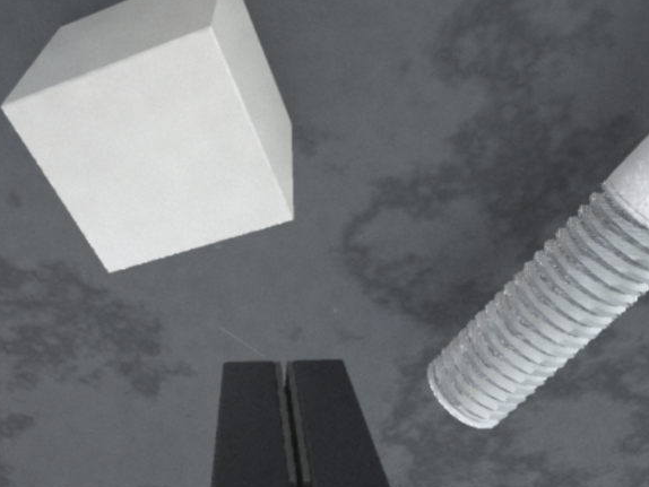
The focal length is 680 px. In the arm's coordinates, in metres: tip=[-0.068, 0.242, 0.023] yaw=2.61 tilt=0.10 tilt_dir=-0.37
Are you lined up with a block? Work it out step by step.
Block: at (159, 122)
Spot straight below the gripper: (281, 174)
Offset right in the picture ≈ -0.020 m
Offset up in the picture ≈ 0.030 m
Picture right, in the arm's axes = (cos(yaw), sin(yaw)) = (cos(2.61), sin(2.61)) = (-0.862, 0.507)
Picture up, in the arm's axes = (-sin(yaw), cos(yaw)) = (-0.507, -0.862)
Move = offset right × picture right + offset up × picture up = -0.020 × (-0.862, 0.507) + 0.030 × (-0.507, -0.862) = (0.002, -0.036) m
New position = tip + move = (-0.068, 0.242) + (0.002, -0.036) = (-0.066, 0.206) m
Distance to move = √(0.002² + (-0.036)²) = 0.036 m
Lined up (within 0.02 m)? 0.036 ≥ 0.02, so no
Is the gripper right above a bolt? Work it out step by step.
Bolt: at (587, 269)
Spot straight below the gripper: (281, 174)
Offset right in the picture ≈ 0.058 m
Offset up in the picture ≈ -0.003 m
Picture right, in the arm's axes = (cos(yaw), sin(yaw)) = (cos(2.61), sin(2.61)) = (-0.862, 0.507)
Picture up, in the arm's axes = (-sin(yaw), cos(yaw)) = (-0.507, -0.862)
Move = offset right × picture right + offset up × picture up = 0.058 × (-0.862, 0.507) + (-0.003) × (-0.507, -0.862) = (-0.048, 0.032) m
New position = tip + move = (-0.068, 0.242) + (-0.048, 0.032) = (-0.116, 0.274) m
Distance to move = √((-0.048)² + 0.032²) = 0.058 m
Lined up (within 0.02 m)? 0.058 ≥ 0.02, so no
